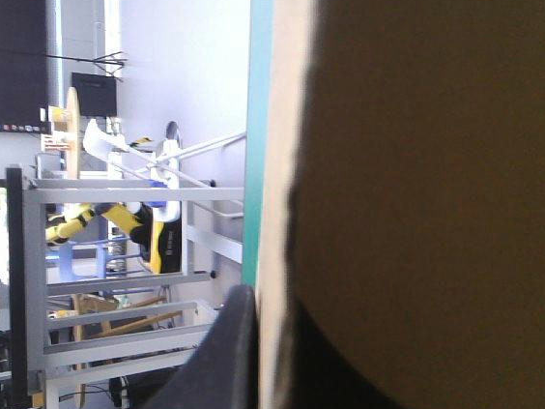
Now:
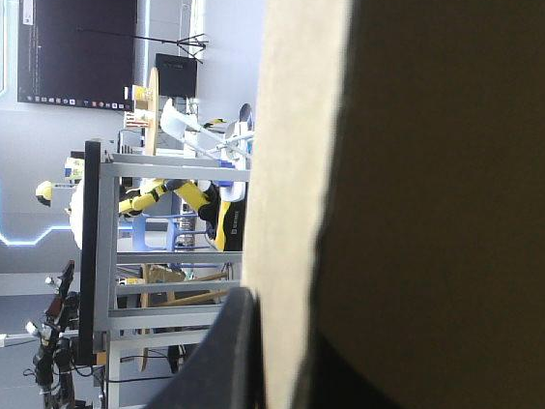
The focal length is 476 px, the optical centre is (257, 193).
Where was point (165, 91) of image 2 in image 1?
[85, 111]
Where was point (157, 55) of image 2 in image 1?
[73, 74]
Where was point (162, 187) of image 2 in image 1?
[90, 211]
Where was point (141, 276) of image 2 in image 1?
[72, 307]
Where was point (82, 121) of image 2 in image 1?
out of view
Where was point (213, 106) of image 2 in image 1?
[136, 125]
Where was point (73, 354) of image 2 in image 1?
[6, 398]
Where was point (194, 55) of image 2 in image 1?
[113, 73]
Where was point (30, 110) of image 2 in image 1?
out of view
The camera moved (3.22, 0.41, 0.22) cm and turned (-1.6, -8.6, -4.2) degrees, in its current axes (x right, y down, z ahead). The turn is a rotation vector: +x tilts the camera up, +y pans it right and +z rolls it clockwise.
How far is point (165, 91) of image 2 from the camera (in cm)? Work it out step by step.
Same point in image 1: (85, 111)
Lens distortion: small
Without the rotation = (85, 111) rotated by (1.6, 8.6, 4.2) degrees = (168, 91)
Shift in x = 168 − 165 = 3 px, too small to triangulate
Estimated depth ≈ 558.0 cm
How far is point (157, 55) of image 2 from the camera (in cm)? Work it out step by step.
Same point in image 1: (73, 74)
Lens distortion: small
Without the rotation = (73, 74) rotated by (1.6, 8.6, 4.2) degrees = (159, 55)
Shift in x = 159 − 157 = 2 px, too small to triangulate
Estimated depth ≈ 556.5 cm
